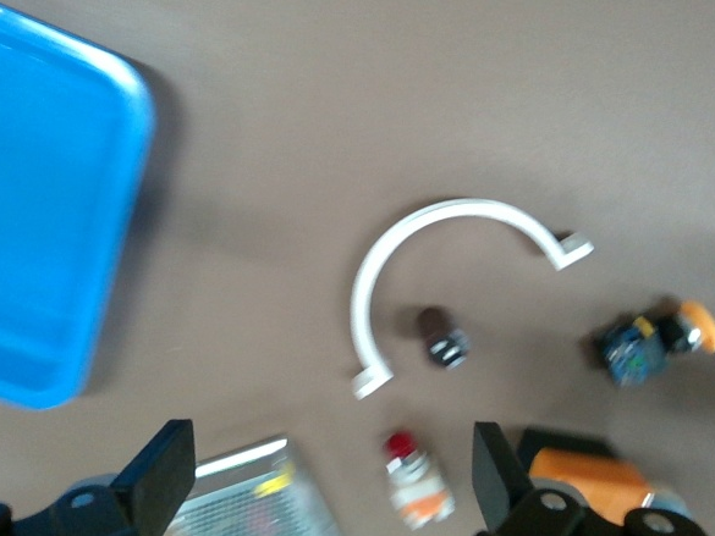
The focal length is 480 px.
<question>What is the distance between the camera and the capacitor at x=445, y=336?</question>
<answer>31.6 centimeters</answer>
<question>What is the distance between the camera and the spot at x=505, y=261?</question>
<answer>35.1 centimeters</answer>
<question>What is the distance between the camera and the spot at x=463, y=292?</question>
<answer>35.8 centimeters</answer>
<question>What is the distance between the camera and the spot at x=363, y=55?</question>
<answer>31.1 centimeters</answer>
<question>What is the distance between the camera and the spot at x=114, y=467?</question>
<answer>40.5 centimeters</answer>
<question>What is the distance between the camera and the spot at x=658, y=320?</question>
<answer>36.1 centimeters</answer>
